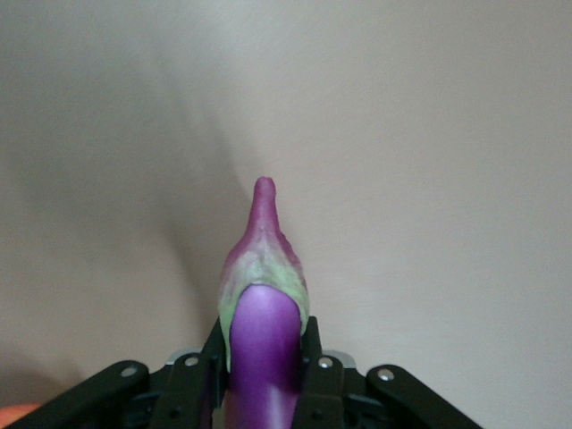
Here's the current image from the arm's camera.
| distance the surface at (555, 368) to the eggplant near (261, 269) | 0.227 m |
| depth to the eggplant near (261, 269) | 0.126 m |
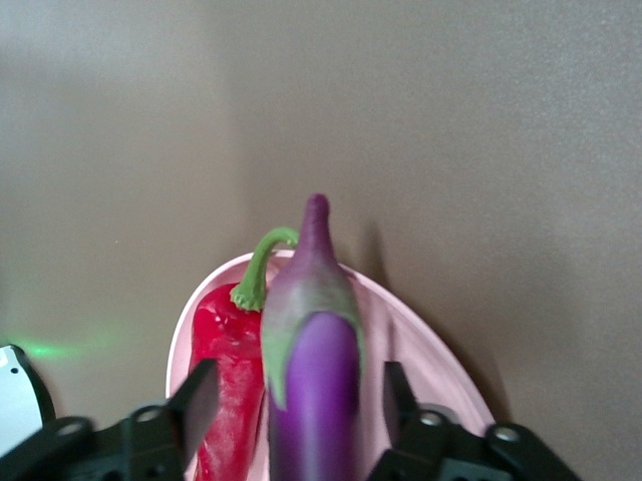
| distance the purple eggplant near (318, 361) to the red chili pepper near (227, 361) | 0.075 m |
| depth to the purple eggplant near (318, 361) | 0.124 m |
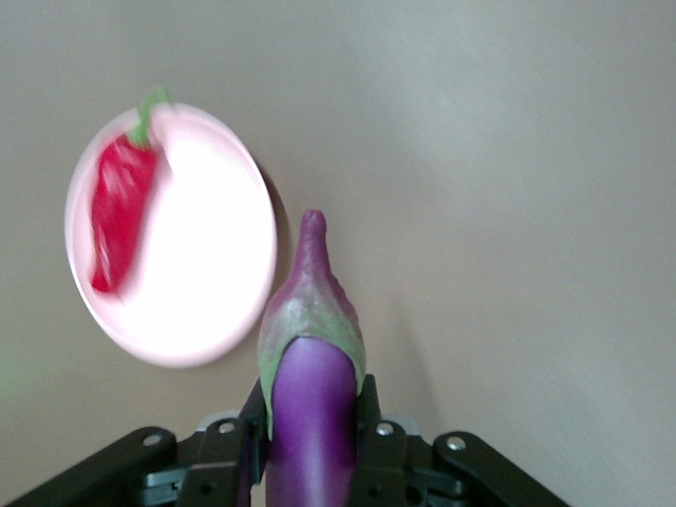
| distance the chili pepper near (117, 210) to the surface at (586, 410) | 0.369 m |
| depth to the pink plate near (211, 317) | 0.328 m |
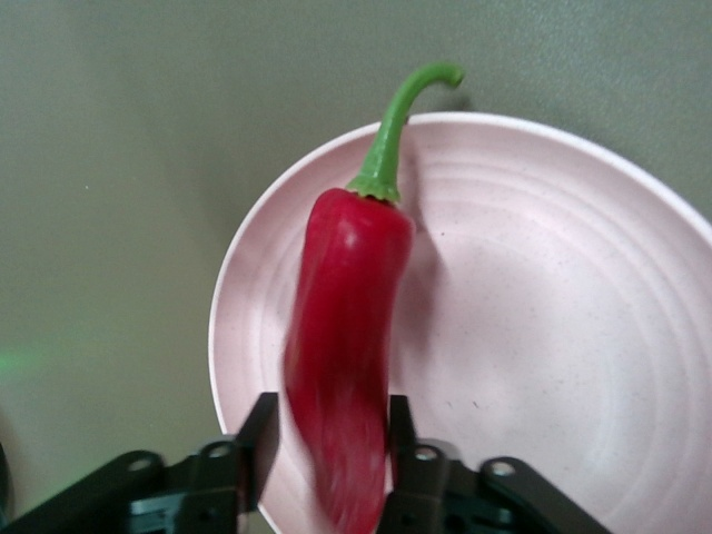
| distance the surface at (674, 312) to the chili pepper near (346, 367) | 0.100 m |
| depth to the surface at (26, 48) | 0.255 m |
